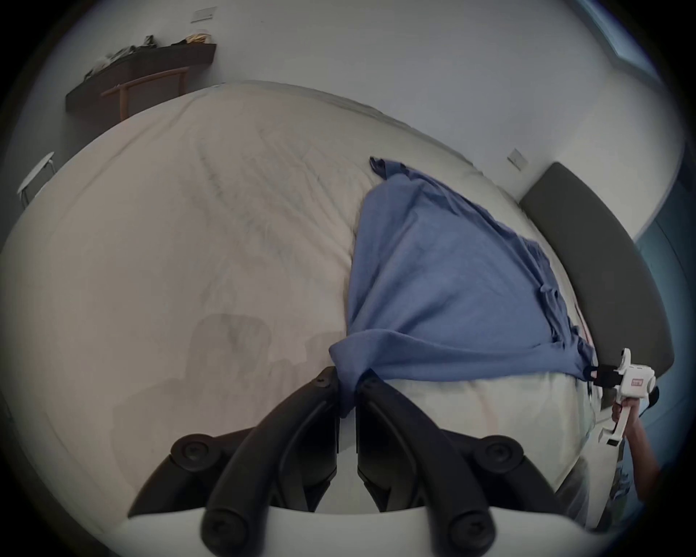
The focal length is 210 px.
the point at (174, 275) or the point at (181, 232) farther away - The point at (181, 232).
the point at (237, 135) depth from viewpoint - 31 cm.
camera-nearest of the point at (194, 401) and the point at (235, 128) - The point at (194, 401).
further back: the point at (499, 170) or the point at (211, 363) - The point at (499, 170).
